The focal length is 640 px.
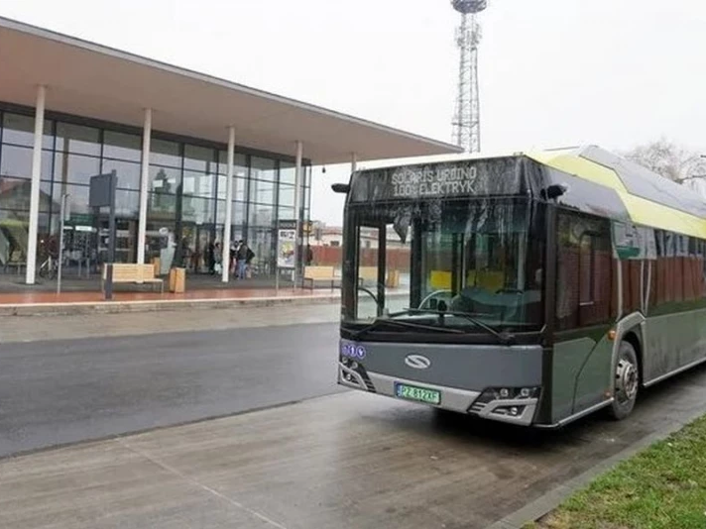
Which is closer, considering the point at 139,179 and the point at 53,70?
the point at 53,70

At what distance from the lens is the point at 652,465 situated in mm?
5277

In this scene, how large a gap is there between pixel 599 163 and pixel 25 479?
20.3 ft

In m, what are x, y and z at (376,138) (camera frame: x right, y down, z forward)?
(1.06, -5.71, 28.79)

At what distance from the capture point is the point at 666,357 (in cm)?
822

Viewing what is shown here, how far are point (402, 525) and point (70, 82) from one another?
68.2ft

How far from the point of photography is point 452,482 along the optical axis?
5.04 meters

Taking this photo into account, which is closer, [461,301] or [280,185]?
[461,301]

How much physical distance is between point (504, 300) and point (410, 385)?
1.22 m

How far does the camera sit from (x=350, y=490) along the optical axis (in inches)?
187

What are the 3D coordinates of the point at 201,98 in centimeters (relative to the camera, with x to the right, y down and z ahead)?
(-538, -591, 2273)

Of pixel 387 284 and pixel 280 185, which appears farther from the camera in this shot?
pixel 280 185

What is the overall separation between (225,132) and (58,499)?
25131 millimetres

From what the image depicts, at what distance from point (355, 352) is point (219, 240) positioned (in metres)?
25.2

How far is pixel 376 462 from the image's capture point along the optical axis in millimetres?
5479

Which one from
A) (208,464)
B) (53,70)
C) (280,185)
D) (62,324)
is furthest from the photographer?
(280,185)

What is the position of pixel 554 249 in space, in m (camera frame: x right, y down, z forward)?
(1.77, -0.13, 5.57)

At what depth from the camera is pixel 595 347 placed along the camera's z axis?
630 centimetres

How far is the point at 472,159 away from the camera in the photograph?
5944 mm

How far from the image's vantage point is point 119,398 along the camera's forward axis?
735 centimetres

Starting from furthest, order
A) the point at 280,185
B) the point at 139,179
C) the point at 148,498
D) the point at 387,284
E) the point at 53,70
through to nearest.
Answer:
the point at 280,185
the point at 139,179
the point at 53,70
the point at 387,284
the point at 148,498

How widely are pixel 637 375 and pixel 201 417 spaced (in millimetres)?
4927

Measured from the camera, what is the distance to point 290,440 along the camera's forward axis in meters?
6.00
